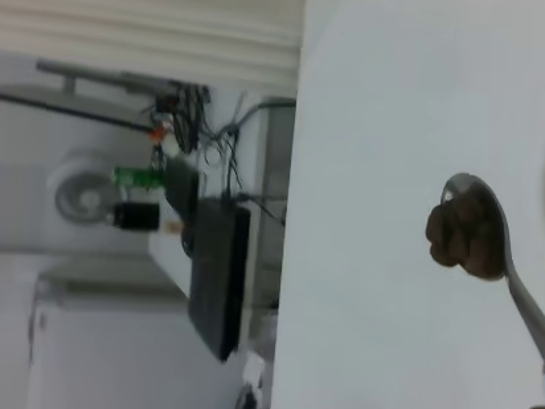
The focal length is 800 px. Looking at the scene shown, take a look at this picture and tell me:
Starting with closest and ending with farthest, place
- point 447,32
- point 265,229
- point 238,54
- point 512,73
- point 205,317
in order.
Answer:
point 512,73, point 447,32, point 238,54, point 265,229, point 205,317

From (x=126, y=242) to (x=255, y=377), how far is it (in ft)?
2.265

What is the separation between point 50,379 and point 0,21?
2.197 metres

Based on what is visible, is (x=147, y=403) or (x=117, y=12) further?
(x=147, y=403)

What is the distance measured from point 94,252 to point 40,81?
3.299 feet

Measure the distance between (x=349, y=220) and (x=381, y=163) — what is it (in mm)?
73

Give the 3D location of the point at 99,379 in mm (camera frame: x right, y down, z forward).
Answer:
(-594, 602, 2768)

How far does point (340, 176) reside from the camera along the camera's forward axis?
0.685 meters

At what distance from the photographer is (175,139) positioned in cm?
205.2

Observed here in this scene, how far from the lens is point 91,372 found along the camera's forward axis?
2.759 metres

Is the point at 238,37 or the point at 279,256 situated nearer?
the point at 238,37

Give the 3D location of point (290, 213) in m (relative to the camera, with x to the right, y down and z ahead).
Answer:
(0.018, 0.009, 0.822)

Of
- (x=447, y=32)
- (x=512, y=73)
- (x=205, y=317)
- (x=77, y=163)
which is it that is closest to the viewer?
(x=512, y=73)

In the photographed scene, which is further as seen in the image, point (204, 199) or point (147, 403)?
point (147, 403)

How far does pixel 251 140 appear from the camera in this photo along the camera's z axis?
51.10 inches

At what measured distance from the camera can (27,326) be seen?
287.8cm

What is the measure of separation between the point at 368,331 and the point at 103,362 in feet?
7.524

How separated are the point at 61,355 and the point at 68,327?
99 millimetres

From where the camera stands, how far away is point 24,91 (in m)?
1.753

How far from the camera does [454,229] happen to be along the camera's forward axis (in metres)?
0.191

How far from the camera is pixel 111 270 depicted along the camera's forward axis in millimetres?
2911

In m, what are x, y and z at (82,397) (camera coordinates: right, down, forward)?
(-0.652, 0.665, 2.764)

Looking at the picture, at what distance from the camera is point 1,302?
112.23 inches
